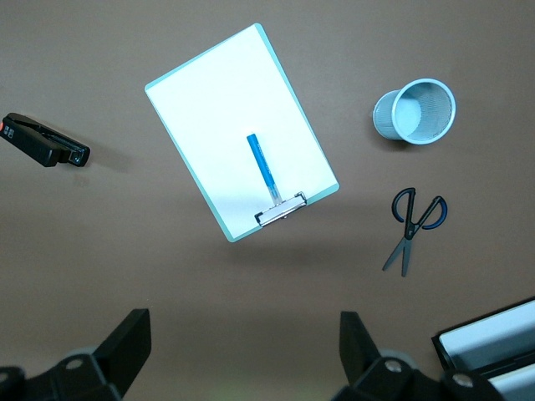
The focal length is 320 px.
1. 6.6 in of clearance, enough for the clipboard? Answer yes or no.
No.
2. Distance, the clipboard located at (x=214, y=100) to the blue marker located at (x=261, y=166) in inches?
5.4 in.
